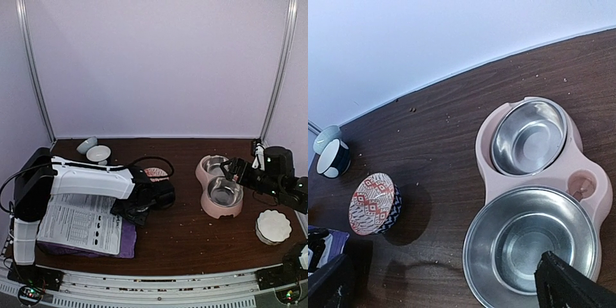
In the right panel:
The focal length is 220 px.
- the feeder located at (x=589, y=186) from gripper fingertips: 19.1 cm
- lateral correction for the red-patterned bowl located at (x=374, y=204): Left 12.4 cm
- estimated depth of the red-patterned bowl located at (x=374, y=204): 37.3 cm
